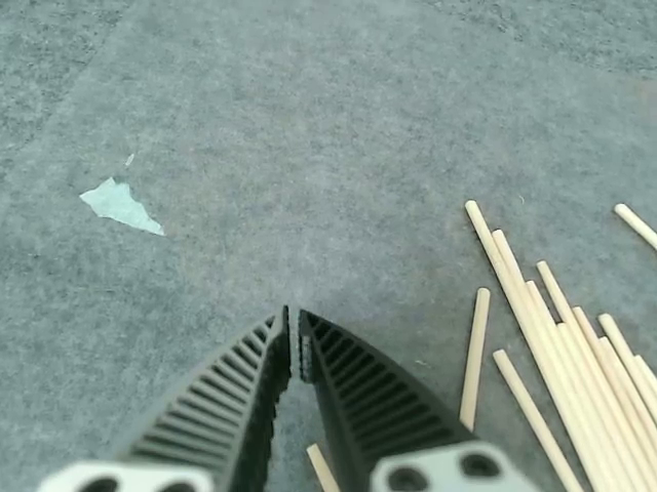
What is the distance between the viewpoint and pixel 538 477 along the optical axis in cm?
16.6

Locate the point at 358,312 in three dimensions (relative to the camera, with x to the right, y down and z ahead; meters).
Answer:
(0.015, 0.026, 0.174)

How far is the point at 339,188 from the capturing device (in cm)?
18.9

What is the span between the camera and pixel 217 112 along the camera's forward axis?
0.189 m

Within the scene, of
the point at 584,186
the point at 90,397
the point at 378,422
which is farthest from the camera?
the point at 584,186

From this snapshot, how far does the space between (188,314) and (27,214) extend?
6.6cm

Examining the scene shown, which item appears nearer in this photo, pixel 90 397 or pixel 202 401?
pixel 202 401

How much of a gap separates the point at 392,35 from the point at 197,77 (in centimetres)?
9.3

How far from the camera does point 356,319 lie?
0.173 meters

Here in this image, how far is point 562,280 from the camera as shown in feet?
0.640

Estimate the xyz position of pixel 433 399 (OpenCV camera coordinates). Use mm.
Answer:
(22, 30, 91)

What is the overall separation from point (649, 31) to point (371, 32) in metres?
0.157

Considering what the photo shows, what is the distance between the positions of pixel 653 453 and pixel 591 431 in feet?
0.086

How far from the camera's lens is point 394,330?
175mm

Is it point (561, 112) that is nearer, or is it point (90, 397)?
point (90, 397)

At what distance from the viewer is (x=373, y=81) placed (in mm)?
209

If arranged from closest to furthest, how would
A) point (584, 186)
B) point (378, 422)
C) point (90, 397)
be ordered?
1. point (378, 422)
2. point (90, 397)
3. point (584, 186)

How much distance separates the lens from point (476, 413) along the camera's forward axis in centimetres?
17.0

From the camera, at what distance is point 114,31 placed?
0.628 feet

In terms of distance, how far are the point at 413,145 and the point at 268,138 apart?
0.063m

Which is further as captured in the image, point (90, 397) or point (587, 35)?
point (587, 35)

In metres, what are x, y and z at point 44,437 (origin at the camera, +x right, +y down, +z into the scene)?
(-0.084, 0.059, 0.142)

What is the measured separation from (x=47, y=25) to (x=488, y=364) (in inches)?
8.65
